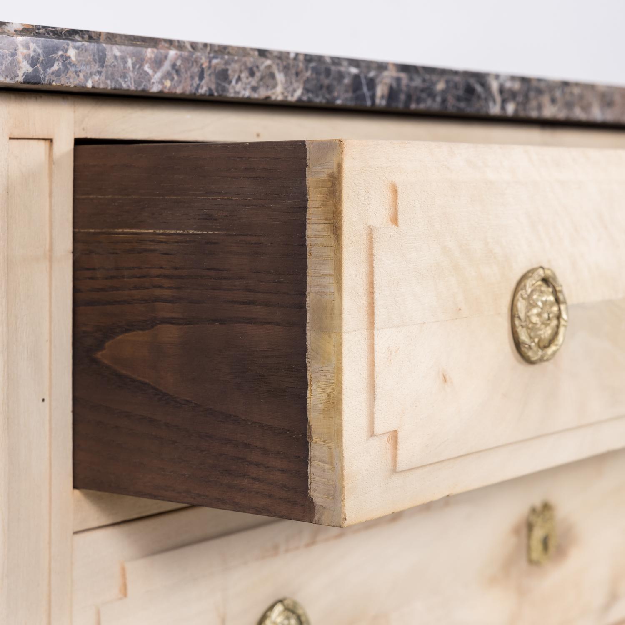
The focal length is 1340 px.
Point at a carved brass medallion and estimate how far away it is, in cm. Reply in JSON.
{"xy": [538, 316], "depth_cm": 74.6}
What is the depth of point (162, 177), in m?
0.693
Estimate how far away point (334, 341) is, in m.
0.630
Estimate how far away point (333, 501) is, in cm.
63.7
